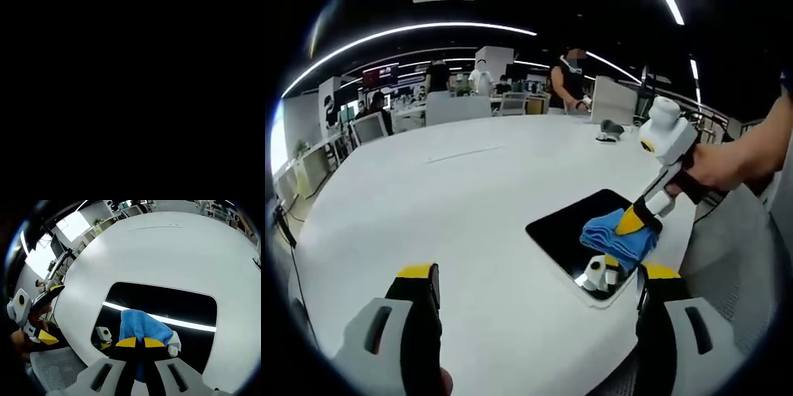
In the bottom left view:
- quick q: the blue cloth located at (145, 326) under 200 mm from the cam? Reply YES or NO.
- YES.
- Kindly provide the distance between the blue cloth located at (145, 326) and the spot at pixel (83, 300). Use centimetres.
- Approximately 21.4 cm.
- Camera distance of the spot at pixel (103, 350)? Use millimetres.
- Approximately 140 mm.
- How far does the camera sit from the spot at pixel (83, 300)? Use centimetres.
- Approximately 23.2 cm.
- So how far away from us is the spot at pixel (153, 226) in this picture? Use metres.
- Approximately 0.318 m.
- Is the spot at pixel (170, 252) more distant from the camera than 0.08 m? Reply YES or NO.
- YES.
